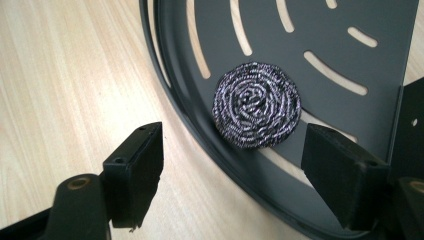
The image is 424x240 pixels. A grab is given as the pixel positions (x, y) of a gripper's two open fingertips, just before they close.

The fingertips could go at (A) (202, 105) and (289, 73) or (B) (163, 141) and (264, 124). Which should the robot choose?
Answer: A

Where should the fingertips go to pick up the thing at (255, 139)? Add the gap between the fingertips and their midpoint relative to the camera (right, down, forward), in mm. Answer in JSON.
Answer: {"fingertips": [[203, 100], [308, 124]], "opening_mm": 80, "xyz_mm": [32, -7, 163]}

